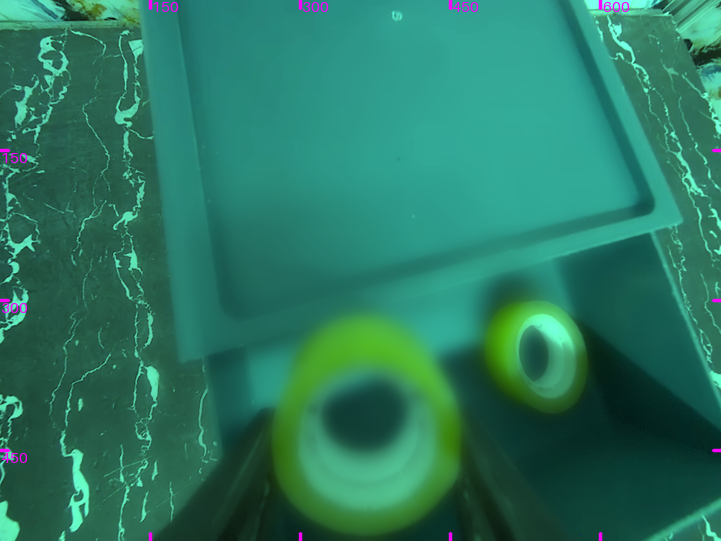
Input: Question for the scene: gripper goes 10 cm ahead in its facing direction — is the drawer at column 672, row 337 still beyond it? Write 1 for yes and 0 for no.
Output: 0
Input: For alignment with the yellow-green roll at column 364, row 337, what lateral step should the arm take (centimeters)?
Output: 0.1 to the left
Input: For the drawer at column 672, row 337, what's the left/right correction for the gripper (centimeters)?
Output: 13.0 to the right
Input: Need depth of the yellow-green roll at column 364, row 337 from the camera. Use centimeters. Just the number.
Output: 8.5
